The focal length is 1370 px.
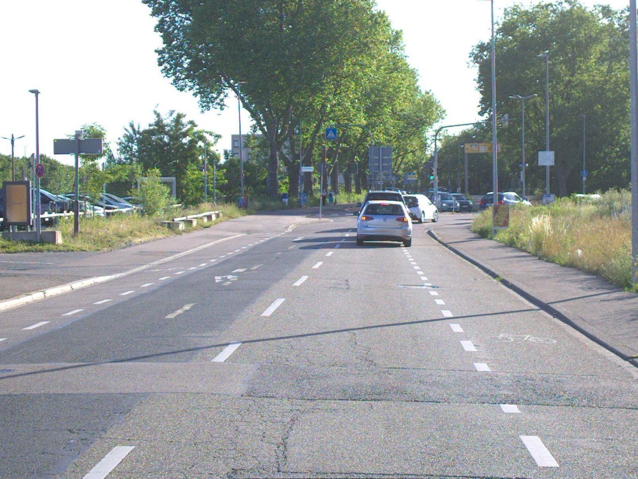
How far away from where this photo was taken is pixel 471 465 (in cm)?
781

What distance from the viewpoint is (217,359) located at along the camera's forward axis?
39.9 ft

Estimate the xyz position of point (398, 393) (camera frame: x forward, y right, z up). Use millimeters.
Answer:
(10343, 601, -1159)

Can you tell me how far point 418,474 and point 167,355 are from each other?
18.0 feet

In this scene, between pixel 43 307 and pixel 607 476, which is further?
pixel 43 307

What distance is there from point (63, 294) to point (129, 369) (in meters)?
10.0

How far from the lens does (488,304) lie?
61.0ft

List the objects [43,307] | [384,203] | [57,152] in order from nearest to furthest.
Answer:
[43,307] → [57,152] → [384,203]

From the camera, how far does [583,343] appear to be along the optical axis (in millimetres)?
14286

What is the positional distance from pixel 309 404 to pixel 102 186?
4528 centimetres

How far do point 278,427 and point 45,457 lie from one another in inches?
65.7

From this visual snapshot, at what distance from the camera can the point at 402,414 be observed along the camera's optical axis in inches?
373

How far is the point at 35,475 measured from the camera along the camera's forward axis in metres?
7.39

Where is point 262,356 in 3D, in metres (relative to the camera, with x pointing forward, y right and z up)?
(12.64, -0.52, -1.07)

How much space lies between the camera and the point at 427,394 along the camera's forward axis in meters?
10.3

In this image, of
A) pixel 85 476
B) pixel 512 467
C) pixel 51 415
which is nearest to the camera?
pixel 85 476

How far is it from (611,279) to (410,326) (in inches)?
333

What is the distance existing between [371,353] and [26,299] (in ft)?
30.2

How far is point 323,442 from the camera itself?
839 centimetres

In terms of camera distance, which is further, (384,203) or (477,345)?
(384,203)

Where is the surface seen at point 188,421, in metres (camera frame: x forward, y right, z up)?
(8.97, -0.85, -1.19)

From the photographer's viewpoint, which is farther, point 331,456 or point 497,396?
point 497,396

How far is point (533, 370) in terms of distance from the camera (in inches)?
471
